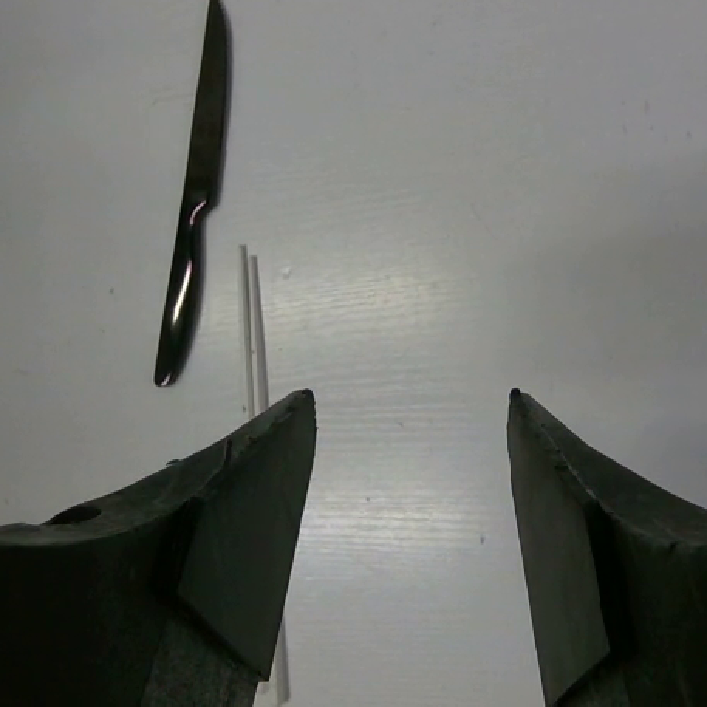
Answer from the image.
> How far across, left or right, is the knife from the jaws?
I'd say 11.9cm to the left.
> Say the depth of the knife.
32.6cm or so.
